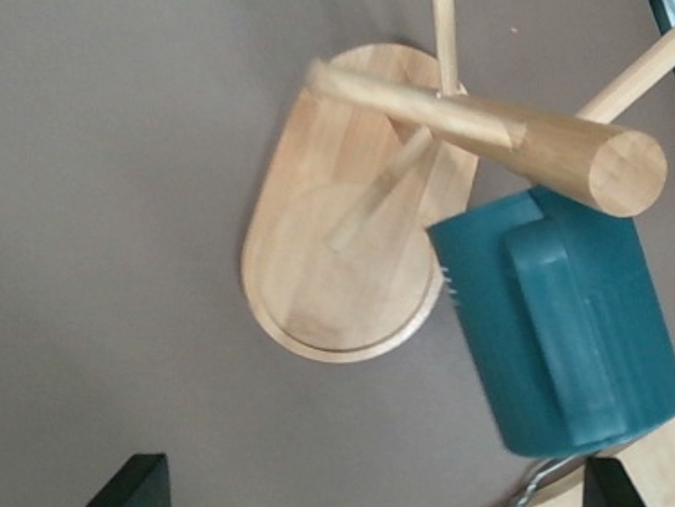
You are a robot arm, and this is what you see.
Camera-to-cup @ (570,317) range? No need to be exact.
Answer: Close to 23 cm.
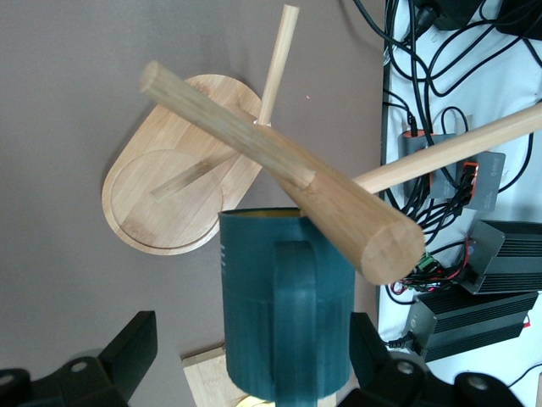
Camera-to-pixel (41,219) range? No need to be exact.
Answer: Close to 34 cm.
